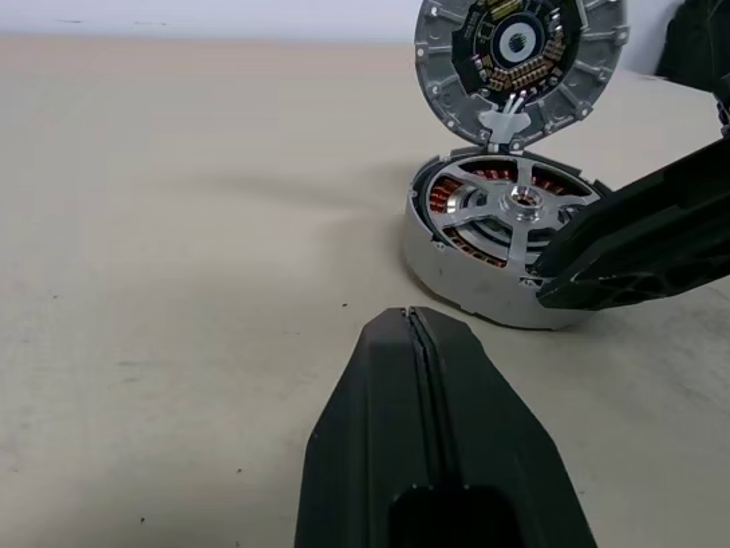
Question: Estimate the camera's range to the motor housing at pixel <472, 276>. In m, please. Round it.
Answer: 0.19 m

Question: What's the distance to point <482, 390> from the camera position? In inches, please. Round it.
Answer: 3 in

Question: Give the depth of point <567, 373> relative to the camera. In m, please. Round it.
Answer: 0.18 m

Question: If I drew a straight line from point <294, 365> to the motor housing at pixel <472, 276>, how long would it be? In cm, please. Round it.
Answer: 7 cm

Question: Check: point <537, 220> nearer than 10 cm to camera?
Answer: No

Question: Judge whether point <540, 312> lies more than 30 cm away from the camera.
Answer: No

